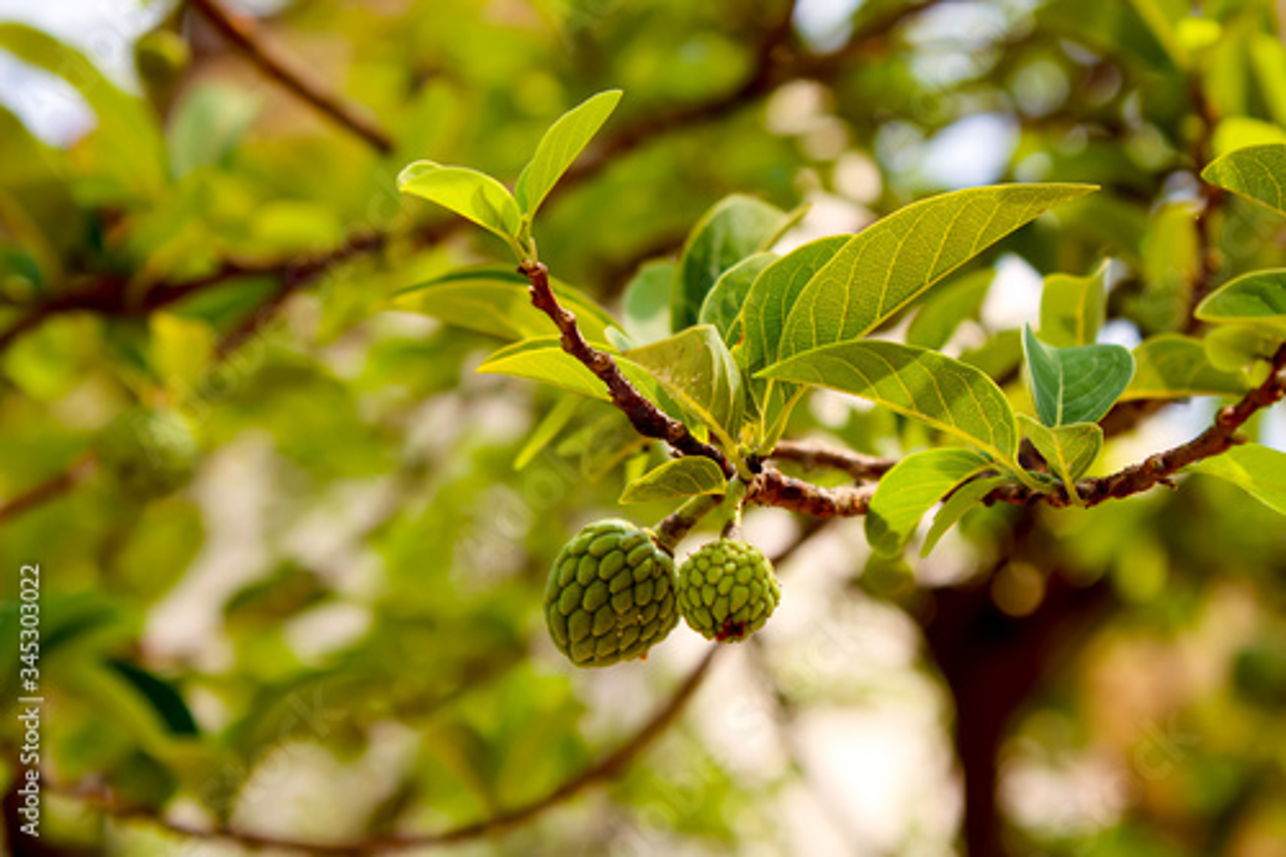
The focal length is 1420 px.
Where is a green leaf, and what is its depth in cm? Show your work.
Position in the image: (909, 258)
Endpoints: (783, 335), (1089, 186)
Size in the image = √((1089 - 783)² + (335 - 186)²) = 340 px
Physical size ≈ 7.8 cm
Depth = focal length · physical size / size in the image = 1420 · 7.8 / 340 = 32.6 cm
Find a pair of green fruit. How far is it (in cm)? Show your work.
Position in the image: (649, 593)
Endpoints: (546, 600), (778, 588)
Size in the image = √((778 - 546)² + (600 - 588)²) = 232 px
Physical size ≈ 5.6 cm
Depth = focal length · physical size / size in the image = 1420 · 5.6 / 232 = 34.3 cm
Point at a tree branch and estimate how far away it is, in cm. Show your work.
Position in the image: (615, 379)
Endpoints: (518, 268), (729, 477)
Size in the image = √((729 - 518)² + (477 - 268)²) = 297 px
Physical size ≈ 7.0 cm
Depth = focal length · physical size / size in the image = 1420 · 7.0 / 297 = 33.5 cm
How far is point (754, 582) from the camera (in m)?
0.34
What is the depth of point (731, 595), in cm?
33.2
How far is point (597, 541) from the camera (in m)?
0.35
